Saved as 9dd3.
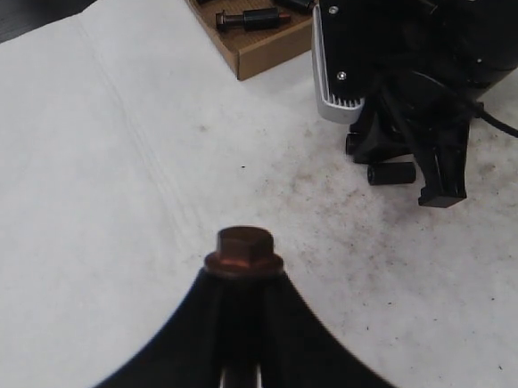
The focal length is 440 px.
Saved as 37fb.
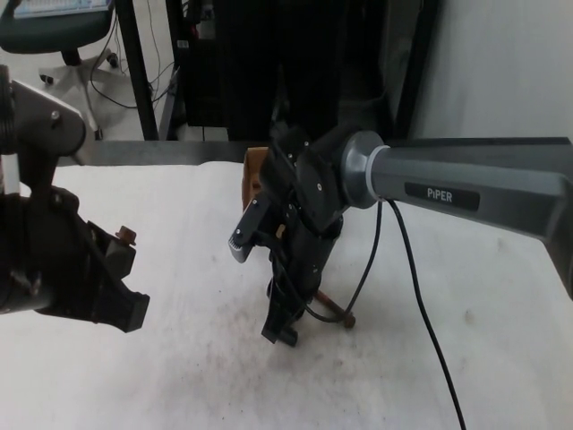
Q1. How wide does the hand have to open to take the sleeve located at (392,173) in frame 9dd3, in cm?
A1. 1.8 cm

